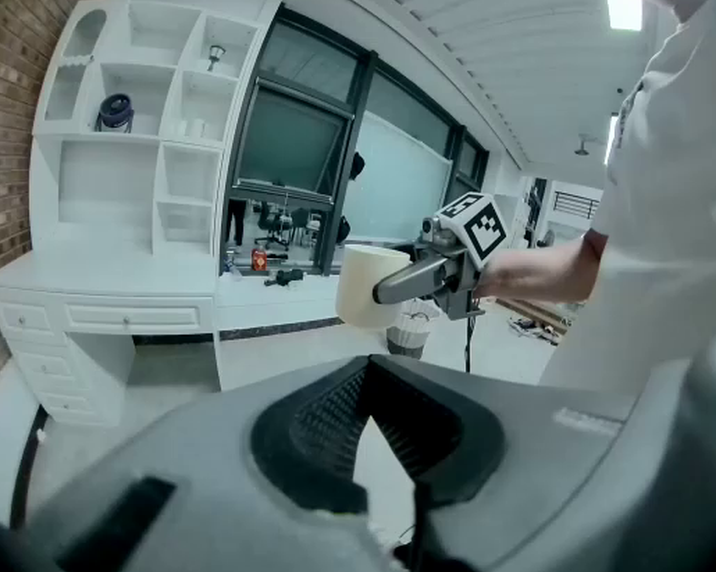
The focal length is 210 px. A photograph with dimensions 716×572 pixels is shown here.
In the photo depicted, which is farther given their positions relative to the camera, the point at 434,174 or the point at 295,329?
the point at 434,174

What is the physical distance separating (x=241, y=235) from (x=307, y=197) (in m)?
0.660

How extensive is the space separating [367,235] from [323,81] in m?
1.546

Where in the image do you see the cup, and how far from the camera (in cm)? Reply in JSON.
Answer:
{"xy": [370, 286], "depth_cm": 23.1}

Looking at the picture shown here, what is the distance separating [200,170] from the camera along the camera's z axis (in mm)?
907

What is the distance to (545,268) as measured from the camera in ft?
0.776

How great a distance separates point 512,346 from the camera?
2.076 metres

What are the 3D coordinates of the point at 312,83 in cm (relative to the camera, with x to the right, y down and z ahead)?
(-39.2, -166.0, 124.4)

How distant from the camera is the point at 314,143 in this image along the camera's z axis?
4.957ft

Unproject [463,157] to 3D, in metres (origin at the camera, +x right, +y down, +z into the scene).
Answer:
(1.570, -1.857, 2.526)

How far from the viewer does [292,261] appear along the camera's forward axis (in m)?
1.968

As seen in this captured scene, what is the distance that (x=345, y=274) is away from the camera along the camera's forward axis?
246 mm

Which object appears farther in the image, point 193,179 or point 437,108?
point 437,108

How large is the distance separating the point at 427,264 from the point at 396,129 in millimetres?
2269

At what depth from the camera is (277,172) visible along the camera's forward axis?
1.467 m

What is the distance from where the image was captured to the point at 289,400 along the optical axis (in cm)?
7.3

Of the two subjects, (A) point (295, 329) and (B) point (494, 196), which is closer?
(A) point (295, 329)

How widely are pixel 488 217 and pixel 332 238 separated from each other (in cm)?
174.3
